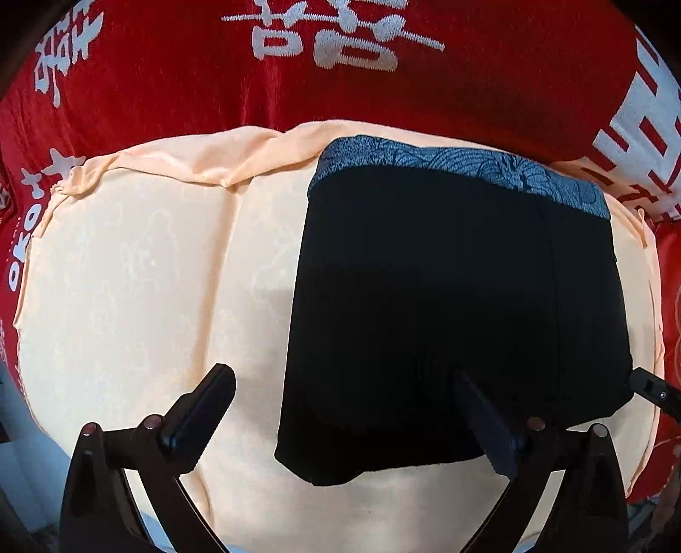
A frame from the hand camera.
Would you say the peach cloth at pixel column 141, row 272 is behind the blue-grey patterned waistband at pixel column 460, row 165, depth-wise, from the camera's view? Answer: Yes.
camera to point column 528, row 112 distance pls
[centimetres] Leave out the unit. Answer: 14.7
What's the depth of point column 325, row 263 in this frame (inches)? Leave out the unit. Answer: 4.9
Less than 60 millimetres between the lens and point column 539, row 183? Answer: No.
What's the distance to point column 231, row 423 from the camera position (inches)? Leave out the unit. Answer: 7.5
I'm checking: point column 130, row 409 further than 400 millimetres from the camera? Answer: No.
